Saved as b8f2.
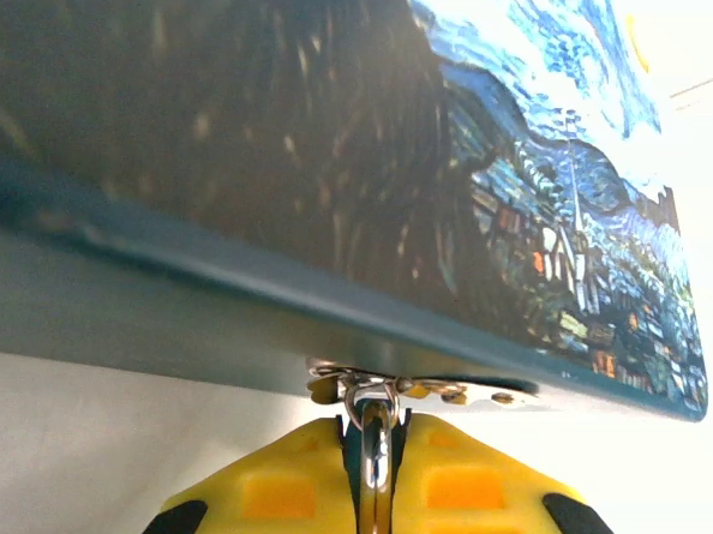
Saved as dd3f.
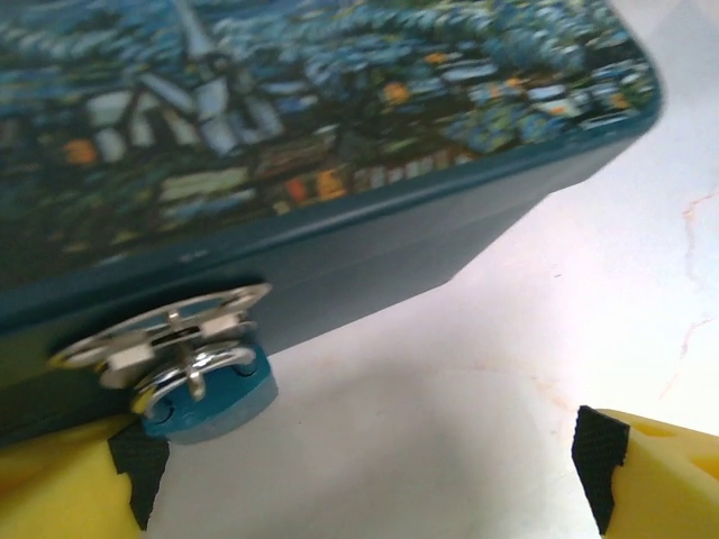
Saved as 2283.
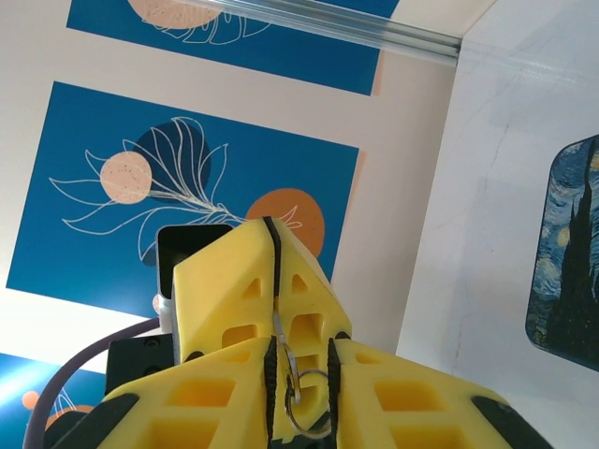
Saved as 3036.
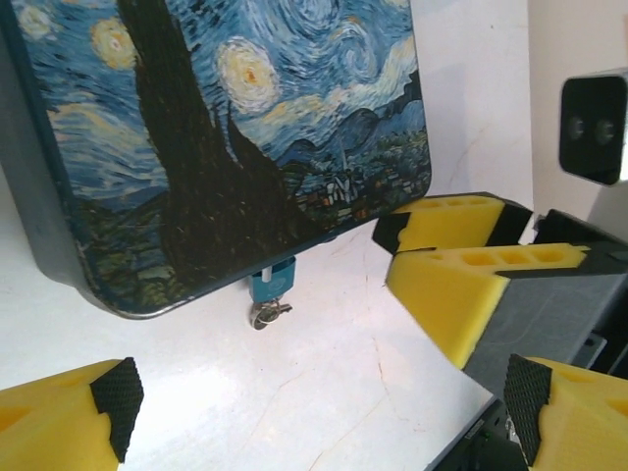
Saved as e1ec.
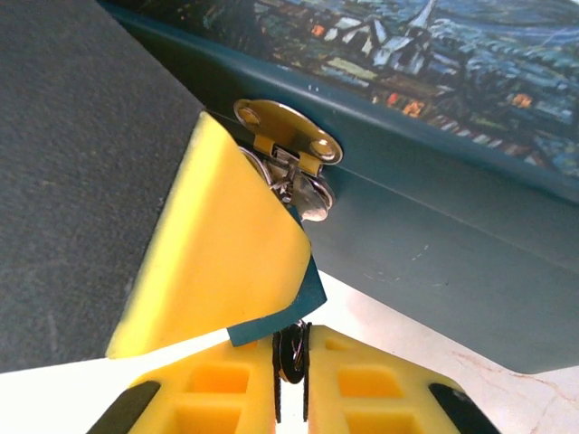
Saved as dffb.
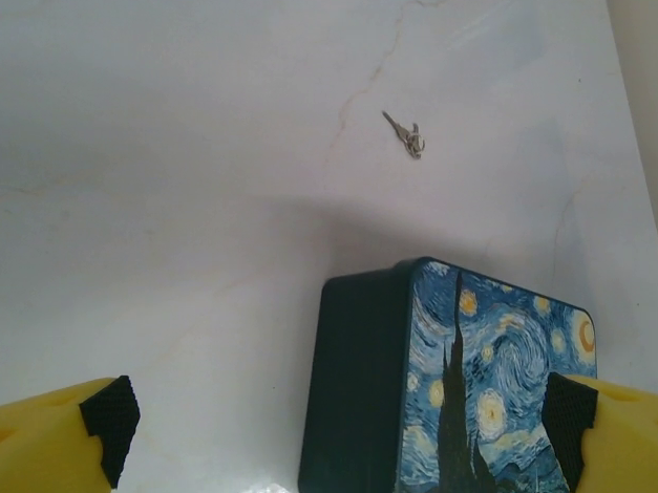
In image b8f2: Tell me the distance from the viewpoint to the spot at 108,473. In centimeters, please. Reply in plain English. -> The camera is 8.7 cm from the spot at 108,473.
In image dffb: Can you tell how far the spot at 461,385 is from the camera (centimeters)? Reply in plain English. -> Depth: 18.9 cm.
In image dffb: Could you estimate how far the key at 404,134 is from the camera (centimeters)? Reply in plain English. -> I'd say 30.8 cm.
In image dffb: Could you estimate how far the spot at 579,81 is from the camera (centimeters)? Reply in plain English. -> Around 51.7 cm.
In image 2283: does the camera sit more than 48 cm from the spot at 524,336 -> no
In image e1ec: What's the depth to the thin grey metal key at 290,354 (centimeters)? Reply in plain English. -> Somewhere near 8.3 cm.
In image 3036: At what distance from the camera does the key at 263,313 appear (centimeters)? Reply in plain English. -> About 21.7 cm from the camera.
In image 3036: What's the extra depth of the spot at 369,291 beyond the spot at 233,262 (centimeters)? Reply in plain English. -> The spot at 369,291 is 17.3 cm farther back.
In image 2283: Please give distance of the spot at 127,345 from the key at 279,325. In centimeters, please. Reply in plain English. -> It comes to 8.3 cm.
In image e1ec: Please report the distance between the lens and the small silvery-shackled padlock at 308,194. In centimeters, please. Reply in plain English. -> Looks like 9.3 cm.
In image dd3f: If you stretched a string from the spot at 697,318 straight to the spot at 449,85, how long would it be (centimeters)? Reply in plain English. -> Approximately 15.5 cm.
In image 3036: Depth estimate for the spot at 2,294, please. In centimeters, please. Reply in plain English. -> 13.5 cm from the camera.
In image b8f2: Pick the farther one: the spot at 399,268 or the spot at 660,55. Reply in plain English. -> Probably the spot at 660,55.
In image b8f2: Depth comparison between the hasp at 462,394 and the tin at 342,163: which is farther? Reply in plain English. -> The hasp is deeper.
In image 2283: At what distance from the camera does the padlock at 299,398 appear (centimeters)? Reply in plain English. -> 11.0 cm, roughly.
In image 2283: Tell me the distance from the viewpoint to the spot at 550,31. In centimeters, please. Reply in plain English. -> It's about 40.4 cm away.
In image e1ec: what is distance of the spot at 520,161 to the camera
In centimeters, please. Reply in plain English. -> 6.2 cm or so.
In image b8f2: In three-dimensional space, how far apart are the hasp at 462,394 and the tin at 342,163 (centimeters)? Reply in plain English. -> Around 4.3 cm.
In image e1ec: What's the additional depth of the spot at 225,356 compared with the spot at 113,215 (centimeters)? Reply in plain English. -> Just about 2.6 cm.
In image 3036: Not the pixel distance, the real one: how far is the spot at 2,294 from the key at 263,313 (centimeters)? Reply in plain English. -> That's roughly 11.8 cm.
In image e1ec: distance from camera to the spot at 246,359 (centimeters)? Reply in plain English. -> Somewhere near 7.2 cm.
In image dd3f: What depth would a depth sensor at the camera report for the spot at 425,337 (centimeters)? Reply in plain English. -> It's roughly 12.8 cm from the lens.
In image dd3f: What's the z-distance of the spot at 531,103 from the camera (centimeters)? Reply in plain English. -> 6.4 cm.
